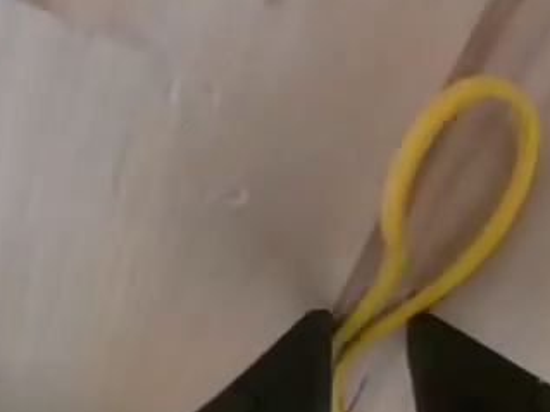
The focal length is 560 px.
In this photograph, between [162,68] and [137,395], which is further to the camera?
[137,395]

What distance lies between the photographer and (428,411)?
8.9 cm

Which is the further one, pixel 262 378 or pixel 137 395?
pixel 137 395

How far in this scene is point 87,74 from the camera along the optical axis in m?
0.093

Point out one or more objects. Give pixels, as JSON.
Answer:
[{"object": "yellow rubber band", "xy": [457, 206]}]

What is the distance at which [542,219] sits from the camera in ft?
0.286

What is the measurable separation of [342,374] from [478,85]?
0.186 ft

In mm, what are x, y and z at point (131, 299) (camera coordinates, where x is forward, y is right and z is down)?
(107, -27, 18)

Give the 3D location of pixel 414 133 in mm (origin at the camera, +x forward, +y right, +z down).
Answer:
(86, 22, -11)

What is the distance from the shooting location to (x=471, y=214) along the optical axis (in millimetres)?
89

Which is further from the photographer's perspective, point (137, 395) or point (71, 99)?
point (137, 395)

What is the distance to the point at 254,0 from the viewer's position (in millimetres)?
84

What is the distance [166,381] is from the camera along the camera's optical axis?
112mm

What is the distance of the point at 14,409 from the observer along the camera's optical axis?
0.400 ft

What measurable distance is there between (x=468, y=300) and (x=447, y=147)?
2.8 centimetres

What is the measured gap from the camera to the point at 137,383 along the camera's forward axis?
0.373 ft

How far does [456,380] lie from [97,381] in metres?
0.075
